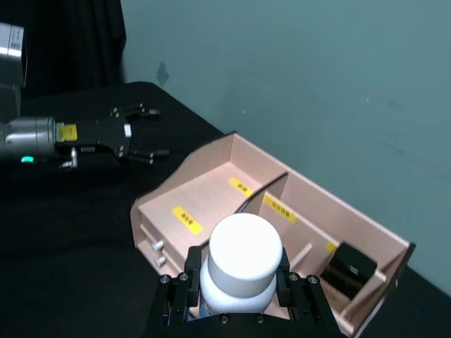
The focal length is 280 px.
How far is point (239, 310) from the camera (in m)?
0.130
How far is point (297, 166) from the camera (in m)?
0.564
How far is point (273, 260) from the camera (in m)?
0.121
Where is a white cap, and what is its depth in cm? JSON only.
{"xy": [244, 256], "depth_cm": 12.1}
